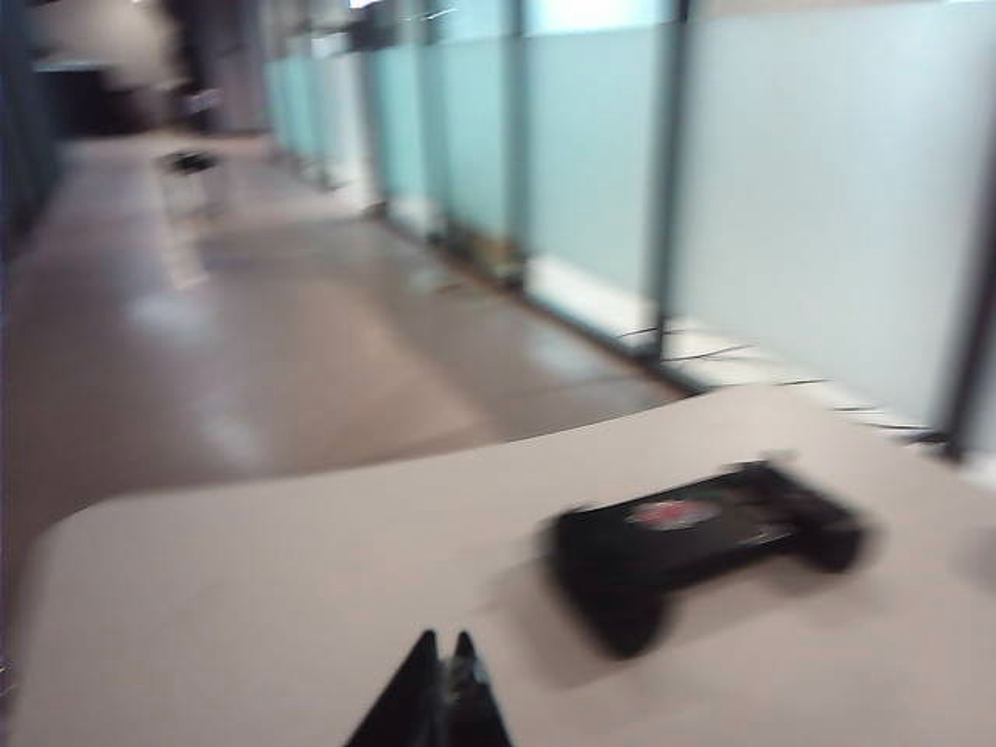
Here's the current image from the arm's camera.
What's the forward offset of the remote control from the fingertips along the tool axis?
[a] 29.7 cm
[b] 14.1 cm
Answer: [a]
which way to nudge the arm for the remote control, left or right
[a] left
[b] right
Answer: [b]
